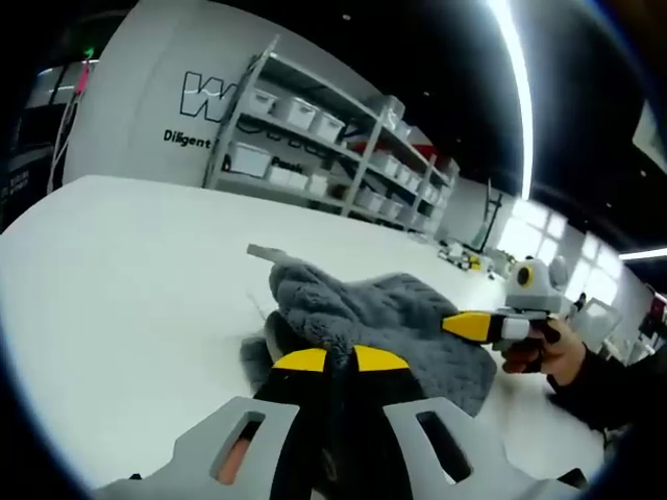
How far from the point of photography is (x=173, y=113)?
1.397 metres

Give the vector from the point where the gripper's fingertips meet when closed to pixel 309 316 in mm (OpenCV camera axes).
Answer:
(-15, -10, 7)

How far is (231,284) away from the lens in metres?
0.233

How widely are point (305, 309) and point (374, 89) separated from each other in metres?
3.768

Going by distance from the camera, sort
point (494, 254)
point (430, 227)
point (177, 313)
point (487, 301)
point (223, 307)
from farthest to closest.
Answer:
point (430, 227), point (494, 254), point (487, 301), point (223, 307), point (177, 313)

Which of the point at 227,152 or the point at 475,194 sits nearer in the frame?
the point at 227,152

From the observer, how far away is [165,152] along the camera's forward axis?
5.048ft

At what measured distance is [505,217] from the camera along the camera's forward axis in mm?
4378

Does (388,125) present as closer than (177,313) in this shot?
No

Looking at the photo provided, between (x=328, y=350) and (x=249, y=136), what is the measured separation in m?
2.573

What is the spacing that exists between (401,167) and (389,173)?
26.8cm

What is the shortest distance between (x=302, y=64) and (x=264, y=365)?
3.009 metres

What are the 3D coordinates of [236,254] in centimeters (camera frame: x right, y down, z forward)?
(-15.2, 0.8, 30.8)

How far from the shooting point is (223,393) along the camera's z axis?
110 millimetres

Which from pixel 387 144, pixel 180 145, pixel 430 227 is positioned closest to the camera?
pixel 180 145

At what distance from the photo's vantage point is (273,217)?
595 millimetres

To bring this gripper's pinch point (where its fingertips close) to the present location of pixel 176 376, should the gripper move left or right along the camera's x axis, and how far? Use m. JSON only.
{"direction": "left", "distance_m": 0.107}

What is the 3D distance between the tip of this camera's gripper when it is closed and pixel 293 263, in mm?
61

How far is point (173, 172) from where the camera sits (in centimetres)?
169.4

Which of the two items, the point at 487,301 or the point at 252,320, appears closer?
the point at 252,320

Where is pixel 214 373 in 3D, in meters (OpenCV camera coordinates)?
(-0.088, 0.088, 0.121)

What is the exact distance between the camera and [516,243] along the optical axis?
413.7 centimetres

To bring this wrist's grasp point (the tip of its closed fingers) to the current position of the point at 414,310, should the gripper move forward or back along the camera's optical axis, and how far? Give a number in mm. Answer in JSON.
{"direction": "forward", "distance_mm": 75}

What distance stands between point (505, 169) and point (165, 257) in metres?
5.469

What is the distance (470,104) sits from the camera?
7.545ft

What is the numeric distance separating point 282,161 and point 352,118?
1.090 m

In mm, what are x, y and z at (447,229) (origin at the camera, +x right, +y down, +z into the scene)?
(2802, -503, 5135)
